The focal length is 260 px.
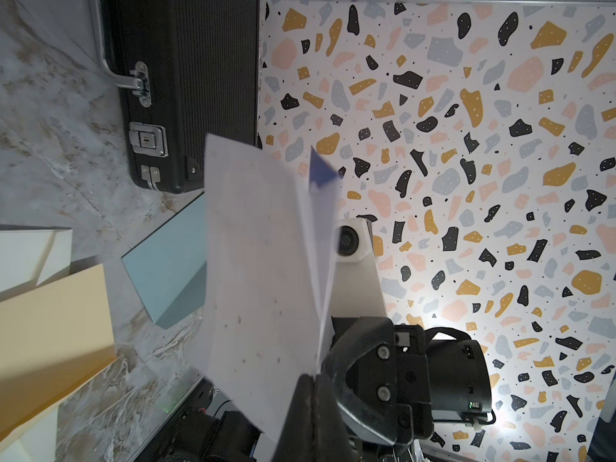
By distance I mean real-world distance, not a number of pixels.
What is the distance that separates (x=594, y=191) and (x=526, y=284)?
0.741ft

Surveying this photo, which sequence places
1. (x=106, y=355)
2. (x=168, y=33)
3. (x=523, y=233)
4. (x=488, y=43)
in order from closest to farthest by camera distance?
(x=168, y=33)
(x=106, y=355)
(x=488, y=43)
(x=523, y=233)

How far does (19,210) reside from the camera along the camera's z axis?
8.14 inches

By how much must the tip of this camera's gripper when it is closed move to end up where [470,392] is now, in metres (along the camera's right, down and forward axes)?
(0.132, 0.072, 0.113)

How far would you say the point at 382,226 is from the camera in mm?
623

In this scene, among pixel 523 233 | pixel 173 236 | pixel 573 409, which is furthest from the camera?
pixel 573 409

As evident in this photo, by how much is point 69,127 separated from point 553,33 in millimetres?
759

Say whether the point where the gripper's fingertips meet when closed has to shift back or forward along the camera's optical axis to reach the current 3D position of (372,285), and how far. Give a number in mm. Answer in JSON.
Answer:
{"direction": "forward", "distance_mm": 99}

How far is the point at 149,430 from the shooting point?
1.258ft

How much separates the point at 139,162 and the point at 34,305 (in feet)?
0.480

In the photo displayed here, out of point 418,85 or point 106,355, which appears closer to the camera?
point 106,355

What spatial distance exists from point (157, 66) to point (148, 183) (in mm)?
106

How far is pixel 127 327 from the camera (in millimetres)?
320

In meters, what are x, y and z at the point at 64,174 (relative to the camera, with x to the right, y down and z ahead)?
(-0.210, -0.046, 0.232)

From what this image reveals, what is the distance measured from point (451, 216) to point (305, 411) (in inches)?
24.53

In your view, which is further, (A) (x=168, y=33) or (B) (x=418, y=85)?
(B) (x=418, y=85)

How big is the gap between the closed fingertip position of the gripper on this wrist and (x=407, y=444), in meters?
0.088

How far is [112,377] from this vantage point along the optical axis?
311 mm

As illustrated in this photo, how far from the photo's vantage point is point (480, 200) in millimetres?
574

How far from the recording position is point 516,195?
559mm

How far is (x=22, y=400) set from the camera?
0.211m

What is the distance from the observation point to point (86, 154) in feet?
0.807

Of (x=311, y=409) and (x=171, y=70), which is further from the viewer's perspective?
(x=171, y=70)

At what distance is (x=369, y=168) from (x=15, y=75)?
53.8 centimetres

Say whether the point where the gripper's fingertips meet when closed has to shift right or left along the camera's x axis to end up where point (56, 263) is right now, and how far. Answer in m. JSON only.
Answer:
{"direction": "left", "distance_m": 0.224}

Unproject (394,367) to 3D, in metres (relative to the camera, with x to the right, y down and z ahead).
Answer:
(0.051, 0.075, 0.148)

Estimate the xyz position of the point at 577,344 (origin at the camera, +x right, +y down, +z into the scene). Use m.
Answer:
(0.657, 0.258, 0.600)
